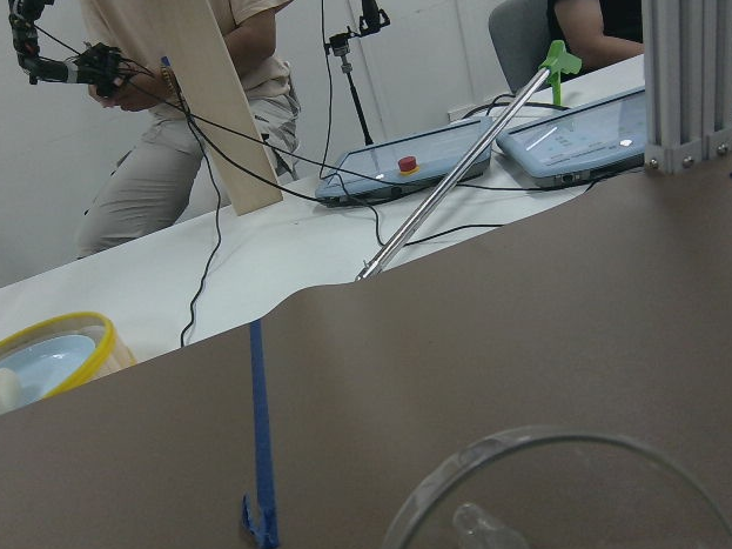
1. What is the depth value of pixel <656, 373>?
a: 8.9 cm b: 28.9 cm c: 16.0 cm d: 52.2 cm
b: 28.9 cm
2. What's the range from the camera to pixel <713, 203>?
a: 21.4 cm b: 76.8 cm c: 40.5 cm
c: 40.5 cm
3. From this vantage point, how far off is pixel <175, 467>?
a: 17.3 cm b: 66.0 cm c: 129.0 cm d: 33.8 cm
d: 33.8 cm
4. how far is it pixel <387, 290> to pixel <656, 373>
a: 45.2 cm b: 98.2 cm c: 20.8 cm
c: 20.8 cm
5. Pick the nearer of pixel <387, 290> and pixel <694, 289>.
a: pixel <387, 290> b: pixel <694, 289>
b: pixel <694, 289>
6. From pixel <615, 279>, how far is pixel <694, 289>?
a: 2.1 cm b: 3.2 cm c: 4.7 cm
c: 4.7 cm
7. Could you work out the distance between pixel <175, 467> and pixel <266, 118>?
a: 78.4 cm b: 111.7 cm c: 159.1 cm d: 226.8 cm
b: 111.7 cm
